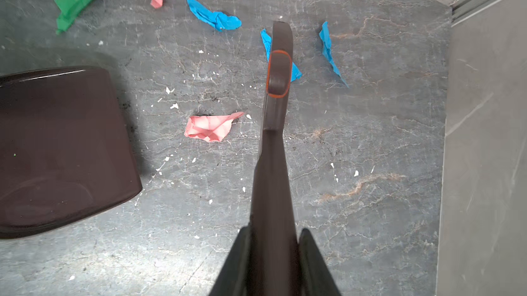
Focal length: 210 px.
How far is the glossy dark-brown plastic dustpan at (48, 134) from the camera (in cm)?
24.6
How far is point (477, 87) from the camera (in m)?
0.436
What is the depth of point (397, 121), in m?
0.400
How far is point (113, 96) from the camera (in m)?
0.292
